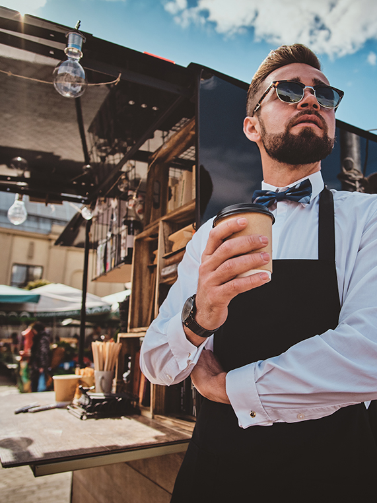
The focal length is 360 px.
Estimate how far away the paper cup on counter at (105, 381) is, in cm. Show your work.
Endpoints: (105, 370), (105, 393)
Actual size: about 18.3 cm
Apparent size = 393 - 370 = 23 px
Depth = focal length * actual size / apparent size = 360 * 18.3 / 23 = 286.4 cm
